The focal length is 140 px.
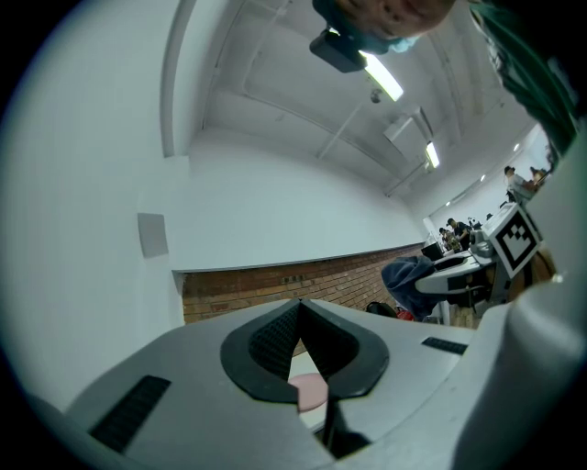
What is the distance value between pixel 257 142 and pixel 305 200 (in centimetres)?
101.4

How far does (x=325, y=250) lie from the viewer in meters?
1.215

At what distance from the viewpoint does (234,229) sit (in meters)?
0.904

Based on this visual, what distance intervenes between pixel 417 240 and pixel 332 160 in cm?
314.9

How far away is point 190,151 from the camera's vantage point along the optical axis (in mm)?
1008

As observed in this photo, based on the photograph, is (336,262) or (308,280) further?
(336,262)

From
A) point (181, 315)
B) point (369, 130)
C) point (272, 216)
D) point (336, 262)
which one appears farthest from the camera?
point (369, 130)

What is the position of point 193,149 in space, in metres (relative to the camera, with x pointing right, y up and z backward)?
(-0.988, 0.816, -1.037)

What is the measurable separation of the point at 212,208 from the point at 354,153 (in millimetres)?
2526

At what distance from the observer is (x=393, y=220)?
2575 mm

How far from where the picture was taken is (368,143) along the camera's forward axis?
2.103 metres

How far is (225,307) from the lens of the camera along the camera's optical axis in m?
0.775

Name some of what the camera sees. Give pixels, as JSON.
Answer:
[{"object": "plate", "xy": [312, 390]}]

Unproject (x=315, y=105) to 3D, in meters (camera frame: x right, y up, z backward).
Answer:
(0.241, 1.661, -1.403)

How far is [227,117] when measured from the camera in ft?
4.188

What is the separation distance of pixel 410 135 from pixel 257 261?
113.10 inches

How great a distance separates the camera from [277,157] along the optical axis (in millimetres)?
1580

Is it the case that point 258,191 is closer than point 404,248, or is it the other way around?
point 258,191
